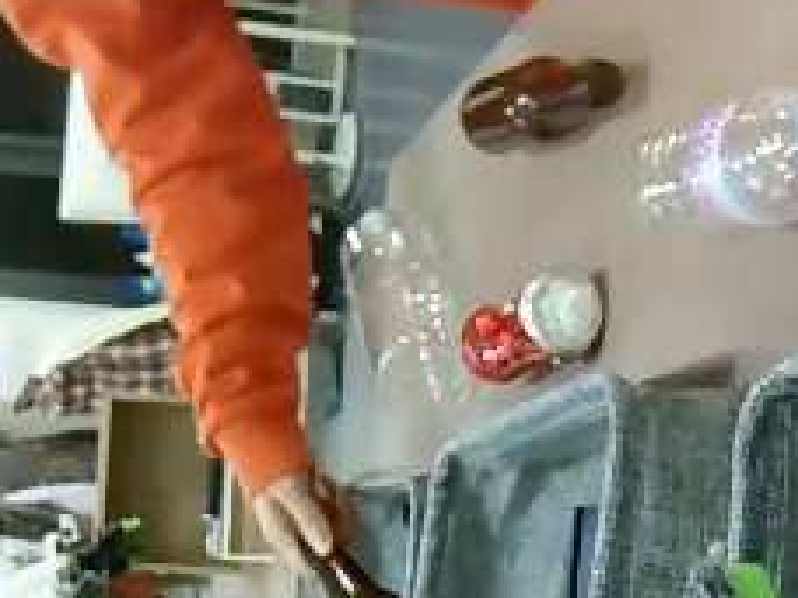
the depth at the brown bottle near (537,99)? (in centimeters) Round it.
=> About 74 centimeters.
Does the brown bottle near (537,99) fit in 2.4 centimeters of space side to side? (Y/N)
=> N.
